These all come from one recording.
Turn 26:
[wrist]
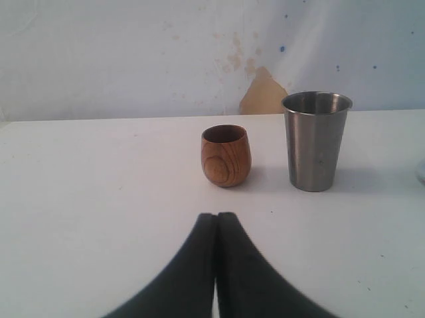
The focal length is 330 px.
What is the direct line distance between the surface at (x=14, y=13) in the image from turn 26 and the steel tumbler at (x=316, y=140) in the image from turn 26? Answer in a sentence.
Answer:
A string stretched from the surface at (x=14, y=13) in the image from turn 26 to the steel tumbler at (x=316, y=140) in the image from turn 26 would measure 719 millimetres.
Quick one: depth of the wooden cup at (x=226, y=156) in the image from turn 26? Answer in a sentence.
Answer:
Measured from the camera, the wooden cup at (x=226, y=156) in the image from turn 26 is 443 millimetres away.
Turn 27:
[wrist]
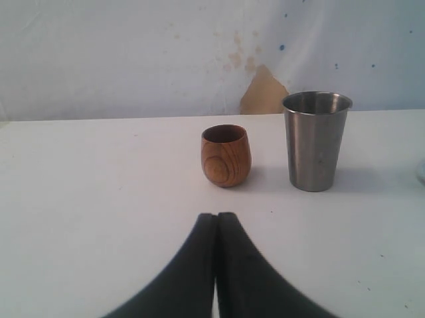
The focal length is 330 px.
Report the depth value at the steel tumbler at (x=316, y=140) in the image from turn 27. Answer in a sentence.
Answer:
The camera is separated from the steel tumbler at (x=316, y=140) in the image from turn 27 by 408 millimetres.
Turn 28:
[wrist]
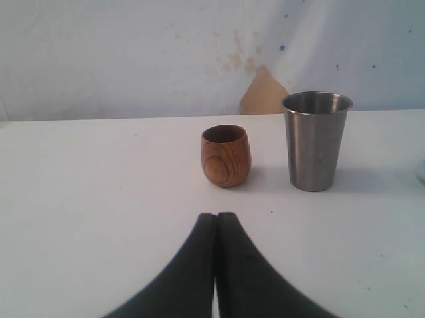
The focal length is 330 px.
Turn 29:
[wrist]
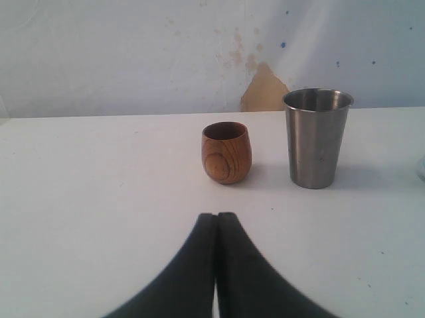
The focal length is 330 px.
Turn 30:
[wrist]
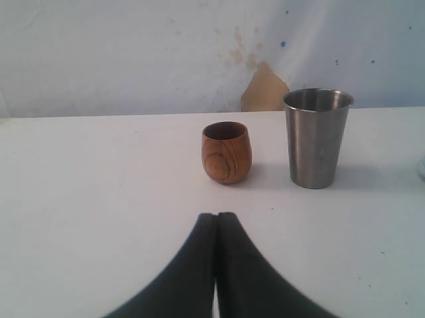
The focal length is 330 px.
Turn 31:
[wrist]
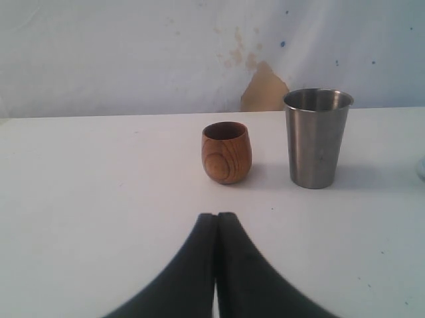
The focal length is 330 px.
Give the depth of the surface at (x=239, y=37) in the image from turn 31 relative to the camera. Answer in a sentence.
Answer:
Measured from the camera, the surface at (x=239, y=37) in the image from turn 31 is 683 millimetres away.
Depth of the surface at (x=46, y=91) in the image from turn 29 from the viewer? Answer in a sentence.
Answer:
As far as I can tell, the surface at (x=46, y=91) in the image from turn 29 is 798 millimetres from the camera.
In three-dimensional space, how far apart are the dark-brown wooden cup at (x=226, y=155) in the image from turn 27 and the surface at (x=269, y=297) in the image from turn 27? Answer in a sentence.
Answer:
The real-world distance between the dark-brown wooden cup at (x=226, y=155) in the image from turn 27 and the surface at (x=269, y=297) in the image from turn 27 is approximately 376 millimetres.
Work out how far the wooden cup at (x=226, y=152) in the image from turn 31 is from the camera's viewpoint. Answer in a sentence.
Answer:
Seen from the camera, the wooden cup at (x=226, y=152) in the image from turn 31 lies at a depth of 429 millimetres.
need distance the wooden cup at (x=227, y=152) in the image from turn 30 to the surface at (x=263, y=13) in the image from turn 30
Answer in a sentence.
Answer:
Measured in 3D, the distance from the wooden cup at (x=227, y=152) in the image from turn 30 to the surface at (x=263, y=13) in the image from turn 30 is 363 millimetres.
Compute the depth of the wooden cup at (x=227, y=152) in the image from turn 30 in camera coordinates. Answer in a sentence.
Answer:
The scene depth at the wooden cup at (x=227, y=152) in the image from turn 30 is 429 millimetres.
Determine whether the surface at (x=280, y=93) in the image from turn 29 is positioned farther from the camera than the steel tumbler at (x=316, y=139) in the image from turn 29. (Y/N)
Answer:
Y.
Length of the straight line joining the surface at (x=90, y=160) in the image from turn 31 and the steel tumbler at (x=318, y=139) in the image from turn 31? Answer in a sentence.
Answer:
The distance from the surface at (x=90, y=160) in the image from turn 31 to the steel tumbler at (x=318, y=139) in the image from turn 31 is 381 millimetres.
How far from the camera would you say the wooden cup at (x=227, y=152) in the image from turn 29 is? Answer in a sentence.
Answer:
The estimated depth of the wooden cup at (x=227, y=152) in the image from turn 29 from the camera is 430 millimetres.
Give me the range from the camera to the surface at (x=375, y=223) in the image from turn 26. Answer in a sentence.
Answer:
The estimated depth of the surface at (x=375, y=223) in the image from turn 26 from the camera is 396 millimetres.
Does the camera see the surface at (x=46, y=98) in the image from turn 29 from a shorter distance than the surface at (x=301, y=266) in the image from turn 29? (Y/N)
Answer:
N.
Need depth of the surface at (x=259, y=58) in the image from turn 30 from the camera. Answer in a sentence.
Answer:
The distance between the lens and the surface at (x=259, y=58) in the image from turn 30 is 701 millimetres.
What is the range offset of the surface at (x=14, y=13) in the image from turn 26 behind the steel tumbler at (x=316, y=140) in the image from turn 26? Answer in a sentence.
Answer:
Relative to the steel tumbler at (x=316, y=140) in the image from turn 26, the surface at (x=14, y=13) in the image from turn 26 is further back by 328 millimetres.
